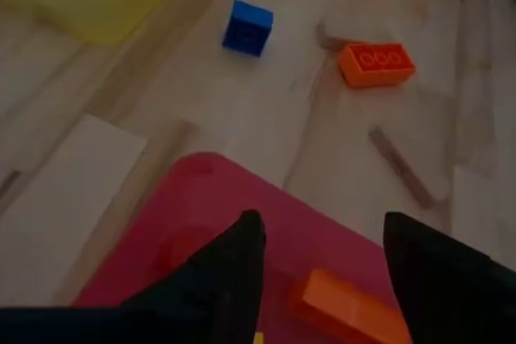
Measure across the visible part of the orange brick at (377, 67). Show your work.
True size ~ 3.8 cm
Opposite edges: (377, 44), (377, 86)
Apparent size = 86 - 44 = 42 px
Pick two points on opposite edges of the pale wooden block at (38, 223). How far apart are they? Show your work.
True size ~ 4.5 cm
Opposite edges: (13, 203), (79, 255)
Apparent size = sqrt((79 - 13)**2 + (255 - 203)**2) = 84 px
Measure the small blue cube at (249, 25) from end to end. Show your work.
True size ~ 3.5 cm
Opposite edges: (242, 51), (255, 6)
Apparent size = sqrt((255 - 242)**2 + (51 - 6)**2) = 47 px
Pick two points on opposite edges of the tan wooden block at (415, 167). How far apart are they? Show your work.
True size ~ 7.3 cm
Opposite edges: (384, 127), (440, 200)
Apparent size = sqrt((440 - 384)**2 + (200 - 127)**2) = 92 px
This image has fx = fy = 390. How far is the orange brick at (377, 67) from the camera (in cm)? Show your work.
Distance = focal length * true size / apparent size = 390 * 3.8 / 42 = 35.3 cm
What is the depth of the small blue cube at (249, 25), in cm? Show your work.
Distance = focal length * true size / apparent size = 390 * 3.5 / 47 = 29.0 cm
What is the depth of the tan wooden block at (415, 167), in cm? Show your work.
Distance = focal length * true size / apparent size = 390 * 7.3 / 92 = 30.9 cm
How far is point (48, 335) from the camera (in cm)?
3.5
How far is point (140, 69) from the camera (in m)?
0.270
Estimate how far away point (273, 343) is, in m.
0.217
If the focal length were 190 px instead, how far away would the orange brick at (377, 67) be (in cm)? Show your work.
Distance = focal length * true size / apparent size = 190 * 3.8 / 42 = 17.2 cm
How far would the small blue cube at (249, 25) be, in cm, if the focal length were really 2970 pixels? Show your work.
Distance = focal length * true size / apparent size = 2970 * 3.5 / 47 = 221.2 cm
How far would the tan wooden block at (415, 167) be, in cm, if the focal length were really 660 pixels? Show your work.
Distance = focal length * true size / apparent size = 660 * 7.3 / 92 = 52.4 cm
